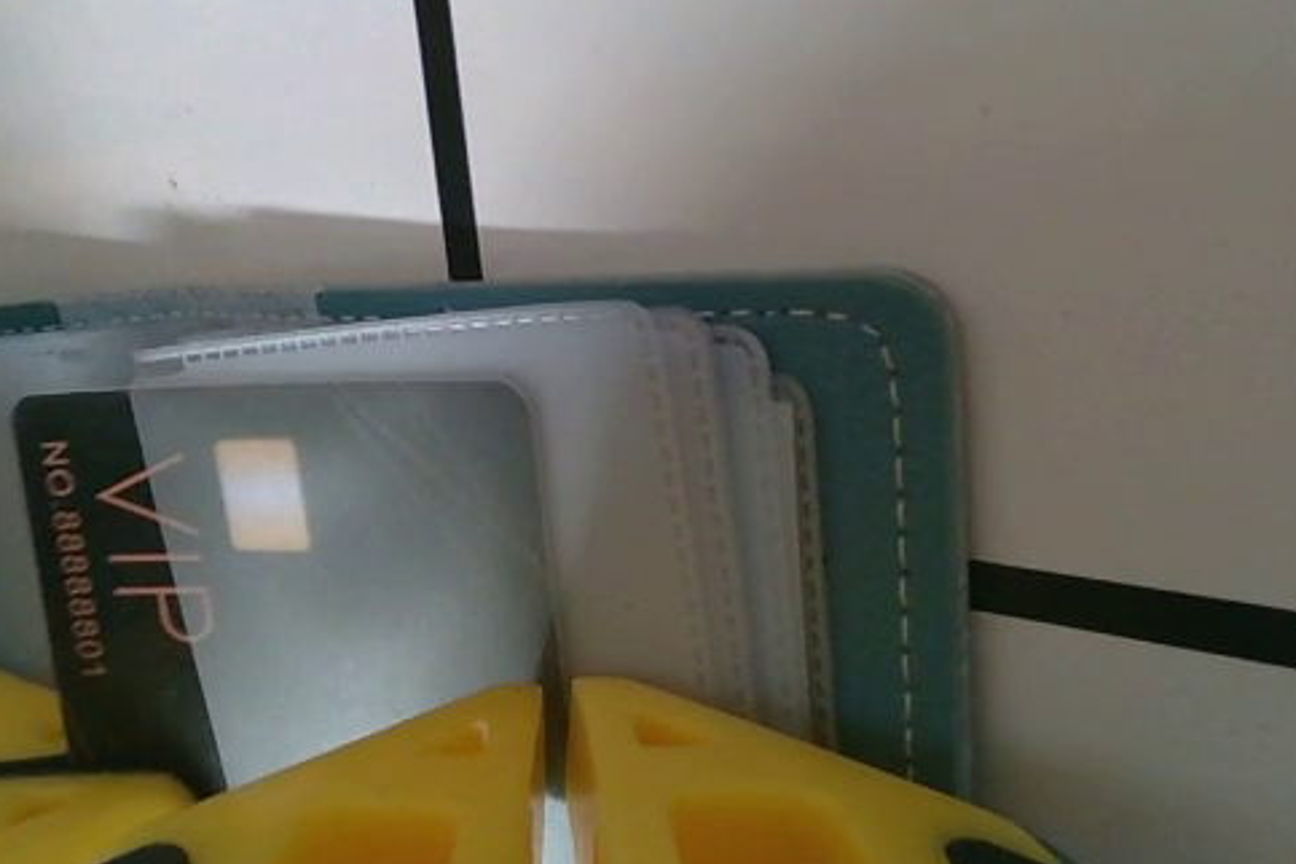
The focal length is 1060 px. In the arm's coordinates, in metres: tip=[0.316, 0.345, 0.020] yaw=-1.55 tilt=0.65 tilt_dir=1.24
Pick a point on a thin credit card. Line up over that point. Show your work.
Thin credit card: at (288, 567)
Spot straight below the gripper: (611, 693)
Gap right in the image ~ -0.027 m
Gap up in the image ~ 0.012 m
Image right, in the arm's axes = (cos(yaw), sin(yaw)) = (cos(-1.55), sin(-1.55)) = (0.021, -1.000)
Image up, in the arm's axes = (-sin(yaw), cos(yaw)) = (1.000, 0.021)
Move = gap right * image right + gap up * image up = -0.027 * (0.021, -1.000) + 0.012 * (1.000, 0.021) = (0.011, 0.027) m
Target = tip + move = (0.316, 0.345) + (0.011, 0.027) = (0.327, 0.372) m
Distance to move = sqrt(0.011**2 + 0.027**2) = 0.029 m
Lined up already (within 0.02 m)? 0.029 >= 0.02, so no
